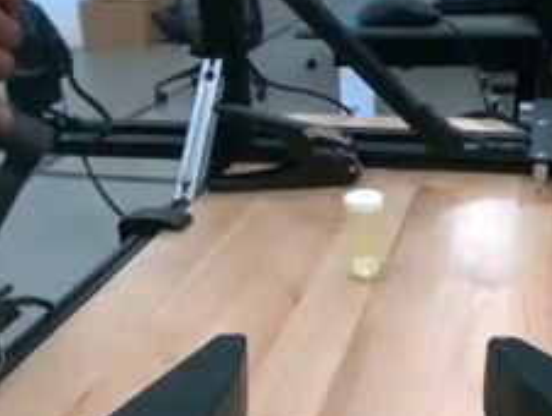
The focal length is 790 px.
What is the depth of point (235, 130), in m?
0.779
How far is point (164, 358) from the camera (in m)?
0.486
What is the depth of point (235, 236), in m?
0.653
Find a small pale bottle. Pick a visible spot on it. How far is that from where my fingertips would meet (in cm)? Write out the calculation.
Where the fingertips would meet: at (381, 367), depth ≈ 10.9 cm
Small pale bottle: at (365, 199), depth ≈ 55.4 cm
Forward = object depth − fingertip depth = 55.4 − 10.9 = 44.5 cm
Right of the fingertips ≈ 3.2 cm
Down from the fingertips ≈ -4.2 cm
Total distance = √(forward² + right² + down²) = √(44.5² + 3.2² + (-4.2)²) = 44.8 cm
